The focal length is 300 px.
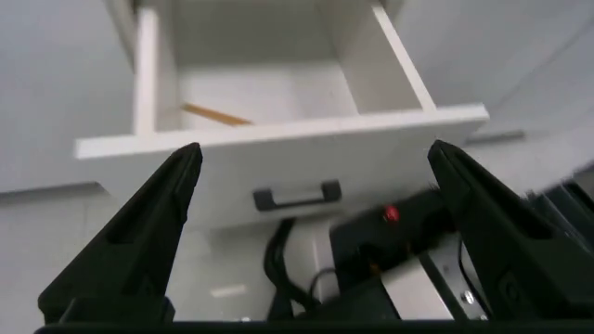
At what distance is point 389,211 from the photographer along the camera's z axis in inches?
21.64

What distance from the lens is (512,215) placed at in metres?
0.091

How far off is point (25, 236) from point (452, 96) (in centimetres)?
95.0

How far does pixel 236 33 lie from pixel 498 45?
46.6 cm

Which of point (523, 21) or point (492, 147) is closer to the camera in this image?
point (523, 21)

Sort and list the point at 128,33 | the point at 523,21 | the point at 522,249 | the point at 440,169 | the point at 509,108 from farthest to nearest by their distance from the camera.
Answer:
the point at 509,108 → the point at 523,21 → the point at 128,33 → the point at 440,169 → the point at 522,249

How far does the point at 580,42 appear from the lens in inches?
22.71

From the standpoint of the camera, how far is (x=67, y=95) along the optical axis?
0.415m

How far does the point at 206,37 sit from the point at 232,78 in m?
0.096

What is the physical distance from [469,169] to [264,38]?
524 millimetres

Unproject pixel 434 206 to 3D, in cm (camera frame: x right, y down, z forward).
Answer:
(26.9, 6.6, 57.8)

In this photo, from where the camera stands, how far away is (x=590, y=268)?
0.237 ft

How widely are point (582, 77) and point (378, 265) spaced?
2.211ft

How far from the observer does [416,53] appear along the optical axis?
493 mm

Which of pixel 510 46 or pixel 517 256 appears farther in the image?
pixel 510 46

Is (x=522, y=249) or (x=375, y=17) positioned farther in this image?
(x=375, y=17)

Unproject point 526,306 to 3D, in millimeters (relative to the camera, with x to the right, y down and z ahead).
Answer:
(60, 35, 78)

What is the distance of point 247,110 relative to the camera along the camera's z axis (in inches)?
19.31

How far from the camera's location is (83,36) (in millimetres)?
353

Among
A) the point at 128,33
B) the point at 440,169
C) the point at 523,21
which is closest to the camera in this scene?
the point at 440,169

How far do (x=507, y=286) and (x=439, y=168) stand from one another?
0.049 meters

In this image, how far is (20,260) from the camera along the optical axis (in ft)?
2.062

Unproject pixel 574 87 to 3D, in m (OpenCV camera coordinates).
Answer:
(0.683, -0.206, 0.728)
